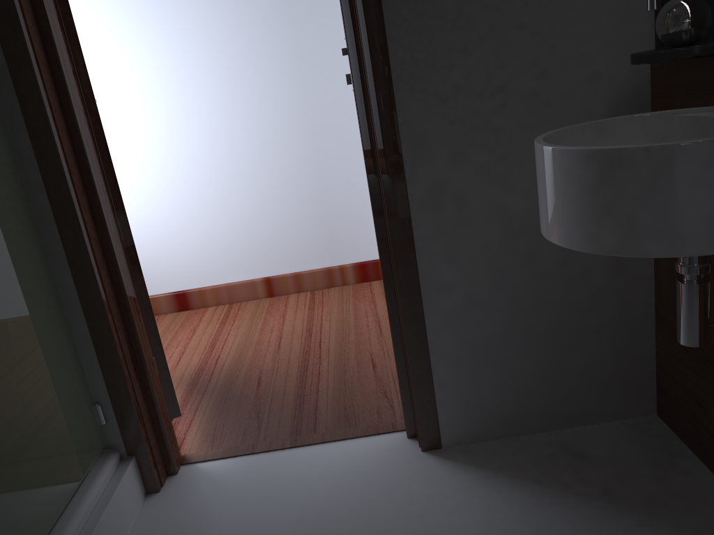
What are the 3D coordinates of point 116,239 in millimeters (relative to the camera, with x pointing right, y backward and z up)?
(-642, -1647, 73)

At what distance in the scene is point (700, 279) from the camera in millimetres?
1096

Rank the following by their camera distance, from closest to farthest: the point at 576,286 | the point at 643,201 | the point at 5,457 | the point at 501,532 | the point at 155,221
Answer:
the point at 643,201 < the point at 5,457 < the point at 501,532 < the point at 576,286 < the point at 155,221

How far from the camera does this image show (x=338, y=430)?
1902 mm

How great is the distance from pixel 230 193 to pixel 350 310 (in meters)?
0.86

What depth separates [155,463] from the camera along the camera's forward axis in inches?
68.9

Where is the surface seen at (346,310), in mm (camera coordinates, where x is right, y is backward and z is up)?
(-50, -2888, -200)

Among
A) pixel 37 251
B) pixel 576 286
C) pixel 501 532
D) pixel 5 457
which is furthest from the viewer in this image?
pixel 576 286

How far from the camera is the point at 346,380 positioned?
222cm

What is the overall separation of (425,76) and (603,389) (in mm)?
970

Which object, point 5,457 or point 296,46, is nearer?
point 5,457

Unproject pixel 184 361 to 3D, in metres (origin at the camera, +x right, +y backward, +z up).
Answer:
(-0.73, -2.61, -0.40)

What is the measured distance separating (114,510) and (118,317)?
0.49 metres

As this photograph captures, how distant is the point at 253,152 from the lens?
3047 mm

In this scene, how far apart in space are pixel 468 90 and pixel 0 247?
3.64 ft

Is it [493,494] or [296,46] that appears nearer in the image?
[493,494]

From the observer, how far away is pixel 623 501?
143 cm

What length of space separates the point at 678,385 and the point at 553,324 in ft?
1.10

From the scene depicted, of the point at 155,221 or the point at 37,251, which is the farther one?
the point at 155,221

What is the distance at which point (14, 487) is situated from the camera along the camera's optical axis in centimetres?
126

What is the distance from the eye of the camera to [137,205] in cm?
310

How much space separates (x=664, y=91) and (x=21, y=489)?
1.64m

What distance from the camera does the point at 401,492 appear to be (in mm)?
1585
